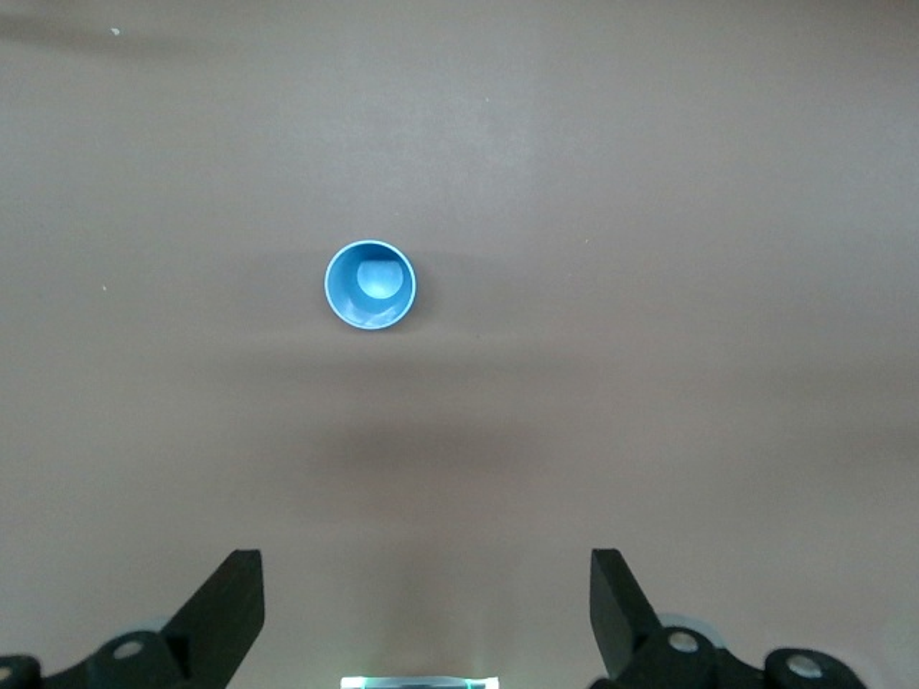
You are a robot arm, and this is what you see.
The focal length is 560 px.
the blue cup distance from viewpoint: 583 millimetres
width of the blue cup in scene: 90 millimetres
